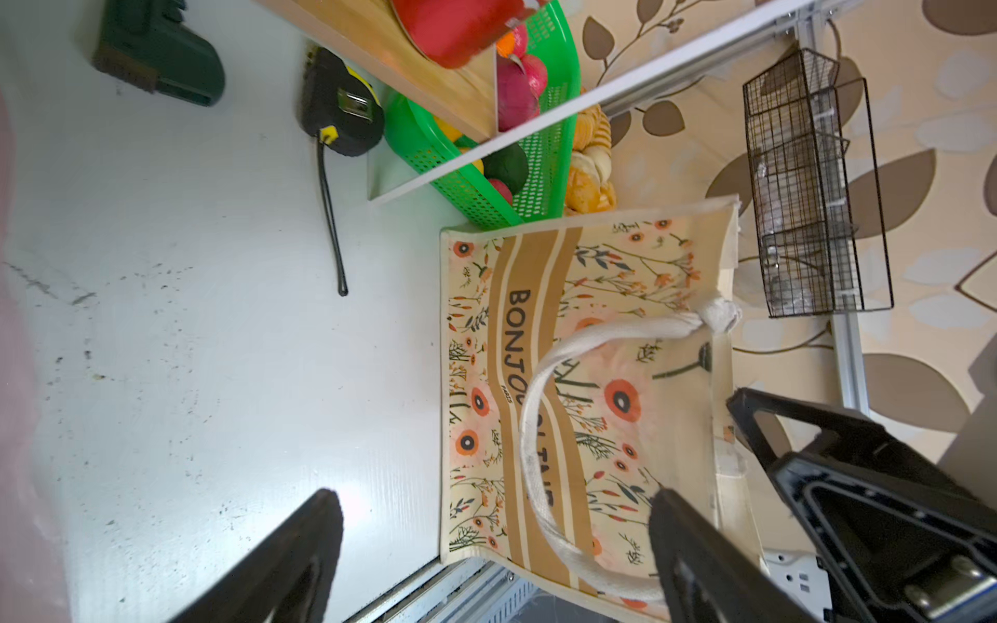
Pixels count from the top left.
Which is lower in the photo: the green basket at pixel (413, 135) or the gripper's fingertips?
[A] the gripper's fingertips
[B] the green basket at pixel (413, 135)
A
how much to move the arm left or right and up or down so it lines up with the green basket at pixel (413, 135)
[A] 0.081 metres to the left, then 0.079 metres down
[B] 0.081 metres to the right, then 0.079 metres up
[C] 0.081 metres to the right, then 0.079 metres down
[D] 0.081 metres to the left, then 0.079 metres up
D
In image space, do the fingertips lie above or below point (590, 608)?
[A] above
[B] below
A
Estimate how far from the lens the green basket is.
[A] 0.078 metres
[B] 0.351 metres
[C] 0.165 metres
B
